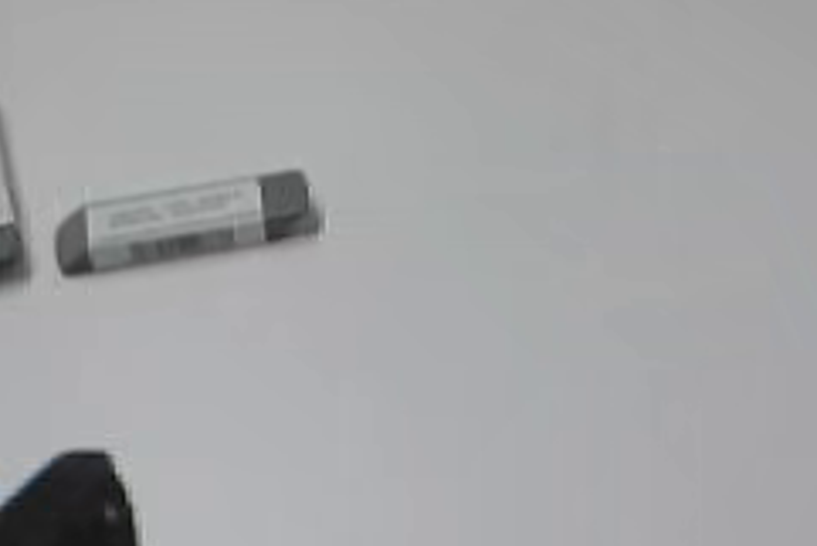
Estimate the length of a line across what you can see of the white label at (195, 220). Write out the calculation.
True span ≈ 4.2 cm
Edges: (89, 239), (263, 209)
Span in pixels = sqrt((263 - 89)^2 + (239 - 209)^2) = 177 px
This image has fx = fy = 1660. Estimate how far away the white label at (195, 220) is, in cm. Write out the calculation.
Distance = focal length * true span / span in pixels = 1660 * 4.2 / 177 = 39.4 cm
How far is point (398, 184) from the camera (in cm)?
43.0
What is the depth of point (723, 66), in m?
0.46
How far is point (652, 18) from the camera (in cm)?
47.0
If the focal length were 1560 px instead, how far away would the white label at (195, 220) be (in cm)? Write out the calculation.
Distance = focal length * true span / span in pixels = 1560 * 4.2 / 177 = 37.0 cm
